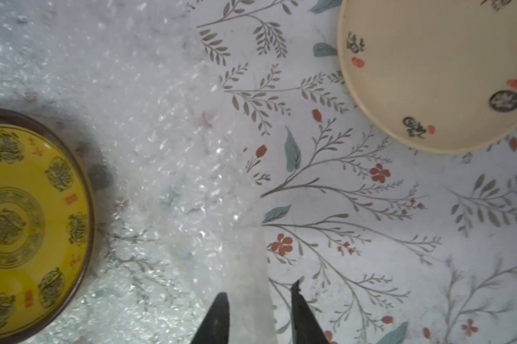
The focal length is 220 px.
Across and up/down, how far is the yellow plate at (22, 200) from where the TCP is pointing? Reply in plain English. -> 0.185m left and 0.003m up, then it's aligned.
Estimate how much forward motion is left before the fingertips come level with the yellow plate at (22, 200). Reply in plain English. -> About 0.079m along the axis.
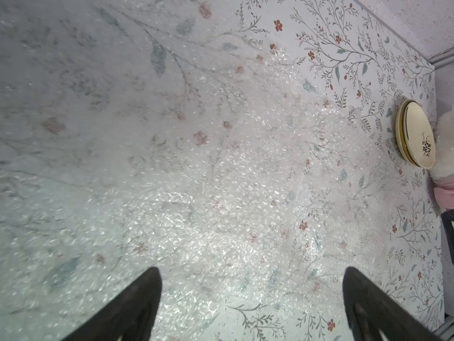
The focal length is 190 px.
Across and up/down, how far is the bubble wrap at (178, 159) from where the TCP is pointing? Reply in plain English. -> 0.083m left and 0.003m up, then it's aligned.
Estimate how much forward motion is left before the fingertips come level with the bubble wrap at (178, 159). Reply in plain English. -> About 0.127m along the axis.
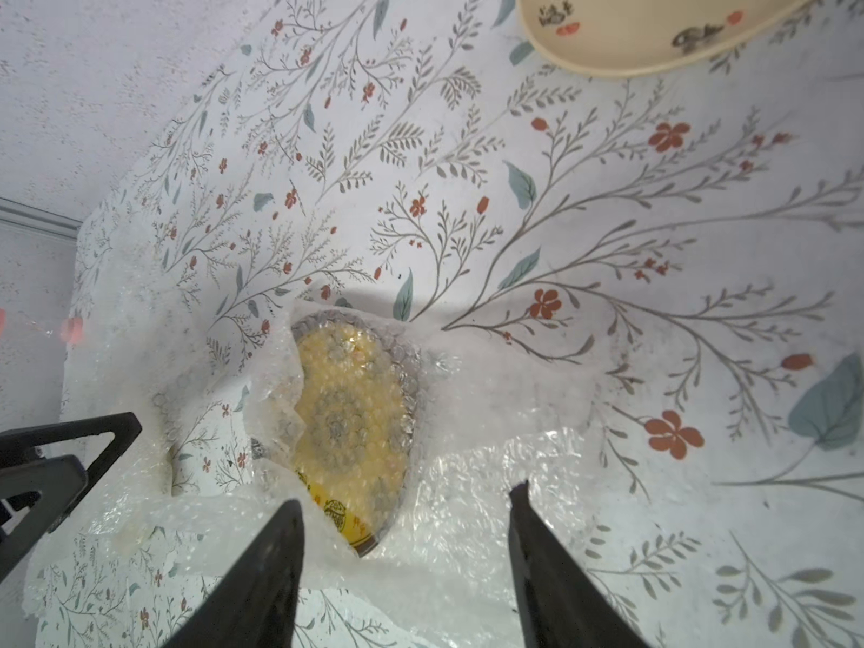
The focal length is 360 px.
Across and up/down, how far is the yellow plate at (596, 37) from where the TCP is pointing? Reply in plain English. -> 0.100m right and 0.127m up, then it's aligned.
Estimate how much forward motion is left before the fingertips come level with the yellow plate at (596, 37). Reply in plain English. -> About 0.175m along the axis.
